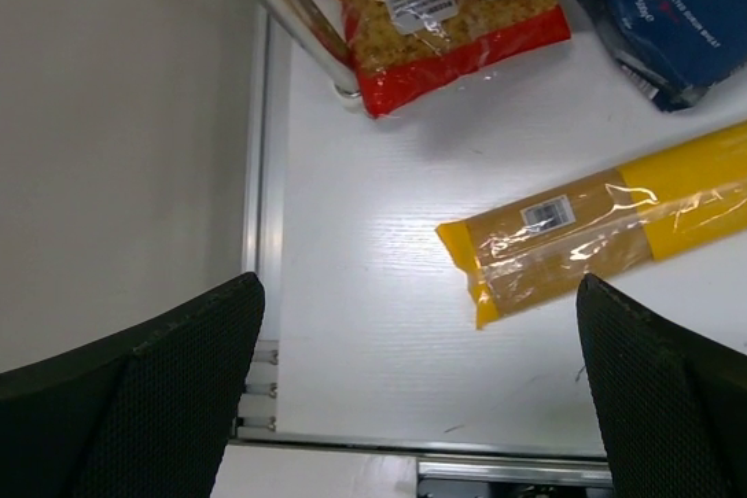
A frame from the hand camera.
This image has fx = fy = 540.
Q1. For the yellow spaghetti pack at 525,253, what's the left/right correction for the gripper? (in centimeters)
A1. Right 7.3 centimeters

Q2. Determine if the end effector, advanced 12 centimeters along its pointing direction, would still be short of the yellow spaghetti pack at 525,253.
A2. Yes

